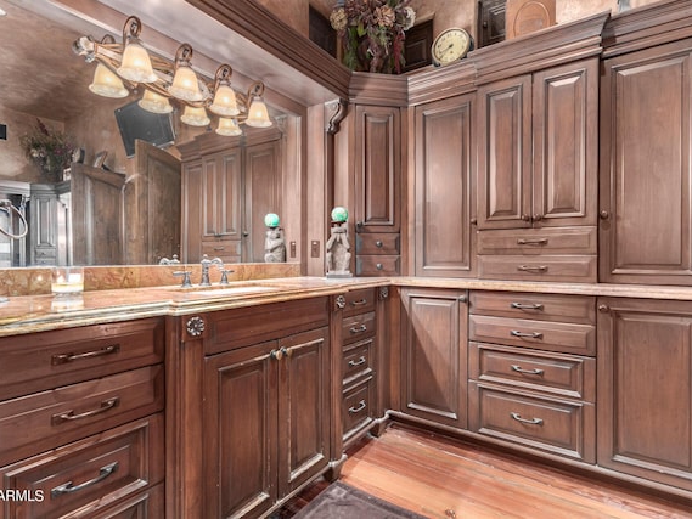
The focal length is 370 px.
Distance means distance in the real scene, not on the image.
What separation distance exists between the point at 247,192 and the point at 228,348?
4.16 ft

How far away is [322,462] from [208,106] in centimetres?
191

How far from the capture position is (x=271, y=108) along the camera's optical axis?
2449 mm

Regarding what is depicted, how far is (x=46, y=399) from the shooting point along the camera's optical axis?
930mm

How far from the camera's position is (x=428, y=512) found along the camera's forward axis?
1633 millimetres

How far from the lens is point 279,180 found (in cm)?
252

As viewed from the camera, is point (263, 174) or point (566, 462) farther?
point (263, 174)

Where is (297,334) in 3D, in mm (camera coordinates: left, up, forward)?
(208, -323, 1609)

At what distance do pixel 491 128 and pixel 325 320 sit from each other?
59.9 inches

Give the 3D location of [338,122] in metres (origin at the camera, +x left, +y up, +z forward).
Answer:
(0.05, 0.93, 2.54)

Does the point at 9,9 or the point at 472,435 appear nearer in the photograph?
the point at 9,9

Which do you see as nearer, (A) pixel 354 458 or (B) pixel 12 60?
(B) pixel 12 60

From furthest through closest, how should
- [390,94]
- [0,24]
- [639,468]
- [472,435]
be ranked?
[390,94] > [472,435] > [639,468] > [0,24]

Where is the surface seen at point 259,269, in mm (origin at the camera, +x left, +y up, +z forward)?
(540, -60, 2348)

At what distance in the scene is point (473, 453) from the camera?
212 centimetres

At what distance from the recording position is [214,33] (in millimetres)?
1783

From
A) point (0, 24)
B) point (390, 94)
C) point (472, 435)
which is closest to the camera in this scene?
point (0, 24)

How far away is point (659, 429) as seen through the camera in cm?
171

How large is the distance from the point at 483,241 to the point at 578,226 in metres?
0.50

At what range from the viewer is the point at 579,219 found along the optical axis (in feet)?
6.51

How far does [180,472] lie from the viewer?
3.82 ft

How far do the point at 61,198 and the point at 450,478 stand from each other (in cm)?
217

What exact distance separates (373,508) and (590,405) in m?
1.16
